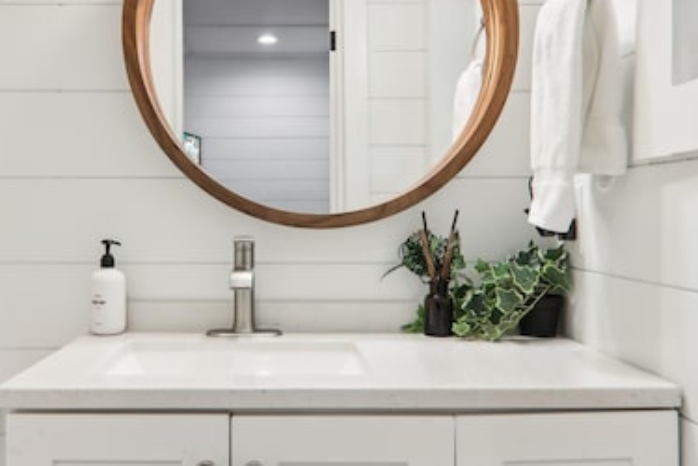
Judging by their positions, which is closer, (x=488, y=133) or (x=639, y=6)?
(x=639, y=6)

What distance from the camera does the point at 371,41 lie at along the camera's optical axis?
1.47 meters

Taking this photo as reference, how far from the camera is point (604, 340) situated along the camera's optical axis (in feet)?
4.31

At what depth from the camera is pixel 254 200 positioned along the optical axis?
1.45 m

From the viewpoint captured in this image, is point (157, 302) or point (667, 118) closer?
point (667, 118)

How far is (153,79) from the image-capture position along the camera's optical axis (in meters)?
1.43

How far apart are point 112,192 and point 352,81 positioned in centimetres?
57

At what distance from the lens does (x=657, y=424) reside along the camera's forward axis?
106 cm

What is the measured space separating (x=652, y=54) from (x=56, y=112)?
115 centimetres

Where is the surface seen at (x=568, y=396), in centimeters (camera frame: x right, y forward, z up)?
(32, 105, -24)

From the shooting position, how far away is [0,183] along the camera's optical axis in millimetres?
1426

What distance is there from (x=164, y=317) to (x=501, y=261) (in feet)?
2.44

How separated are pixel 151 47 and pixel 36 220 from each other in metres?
0.45

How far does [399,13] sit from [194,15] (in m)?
0.44

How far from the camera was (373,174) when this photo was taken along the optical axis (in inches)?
58.2

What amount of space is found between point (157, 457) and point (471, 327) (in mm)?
688

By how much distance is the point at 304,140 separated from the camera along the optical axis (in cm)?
145

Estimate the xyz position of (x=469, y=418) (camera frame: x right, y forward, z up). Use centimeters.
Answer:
(17, 104, -27)

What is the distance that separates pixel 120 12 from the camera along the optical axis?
4.76 ft

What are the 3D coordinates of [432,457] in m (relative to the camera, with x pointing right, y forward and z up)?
(0.12, 1.03, -0.33)

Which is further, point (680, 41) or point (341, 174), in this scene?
point (341, 174)
